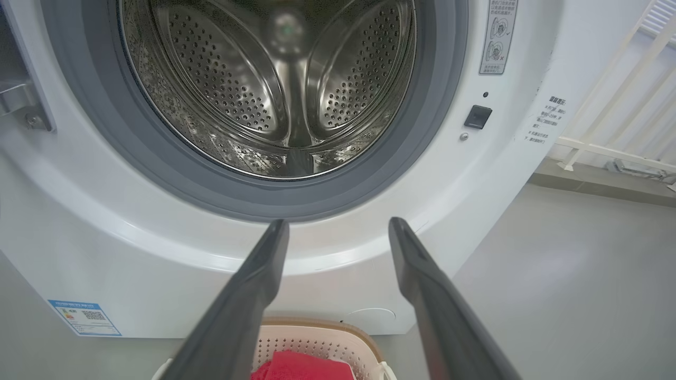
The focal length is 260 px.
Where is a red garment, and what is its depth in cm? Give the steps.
Position in the image: (292, 366)
Opposite edges: (262, 365), (348, 365)
Size in the image = 348 - 262 = 86 px
Physical size: about 11.8 cm
Distance = focal length * physical size / size in the image = 260 * 11.8 / 86 = 35.7 cm
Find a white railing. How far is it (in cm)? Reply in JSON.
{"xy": [625, 141], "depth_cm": 131.8}
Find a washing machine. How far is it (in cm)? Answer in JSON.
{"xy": [146, 120], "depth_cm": 25.0}
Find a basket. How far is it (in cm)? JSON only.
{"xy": [325, 339], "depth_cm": 37.4}
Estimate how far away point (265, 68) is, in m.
0.516
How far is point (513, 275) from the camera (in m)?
0.731
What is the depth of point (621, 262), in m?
0.882
